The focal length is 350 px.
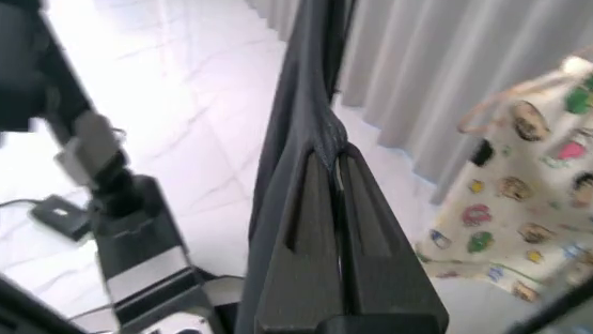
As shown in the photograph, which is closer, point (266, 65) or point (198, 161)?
point (198, 161)

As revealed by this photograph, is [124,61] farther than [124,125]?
Yes

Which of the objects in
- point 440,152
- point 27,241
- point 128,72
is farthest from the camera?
point 128,72

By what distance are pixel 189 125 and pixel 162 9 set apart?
4.599 feet

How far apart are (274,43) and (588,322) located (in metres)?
2.16

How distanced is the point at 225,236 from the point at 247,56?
1.34 metres

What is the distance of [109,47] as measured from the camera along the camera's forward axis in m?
2.16

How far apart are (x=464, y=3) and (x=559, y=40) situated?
0.36 meters

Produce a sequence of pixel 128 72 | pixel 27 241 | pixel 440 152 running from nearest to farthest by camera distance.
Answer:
pixel 27 241
pixel 440 152
pixel 128 72

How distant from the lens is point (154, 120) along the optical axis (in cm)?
172.1

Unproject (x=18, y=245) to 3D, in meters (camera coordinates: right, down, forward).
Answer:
(-0.989, 0.280, 1.234)

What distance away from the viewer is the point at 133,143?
62.69 inches

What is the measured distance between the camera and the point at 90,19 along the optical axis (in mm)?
2390

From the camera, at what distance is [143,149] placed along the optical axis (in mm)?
1580

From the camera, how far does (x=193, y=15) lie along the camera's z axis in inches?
100.44

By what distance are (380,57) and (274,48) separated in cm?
90.7

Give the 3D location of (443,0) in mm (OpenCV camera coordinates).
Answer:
(559, -631, 1286)

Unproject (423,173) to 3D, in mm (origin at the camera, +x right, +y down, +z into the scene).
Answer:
(599, 31, 1634)

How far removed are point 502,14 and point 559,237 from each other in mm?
888

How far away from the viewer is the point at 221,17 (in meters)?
2.56

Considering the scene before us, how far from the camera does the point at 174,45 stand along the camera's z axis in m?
2.24

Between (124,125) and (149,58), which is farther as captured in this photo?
(149,58)

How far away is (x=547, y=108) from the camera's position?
0.42m
